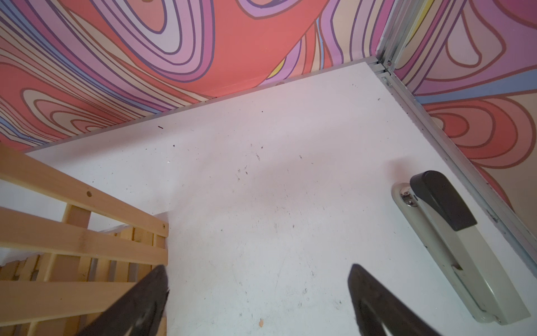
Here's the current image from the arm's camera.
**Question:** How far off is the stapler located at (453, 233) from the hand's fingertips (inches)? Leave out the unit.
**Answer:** 9.4

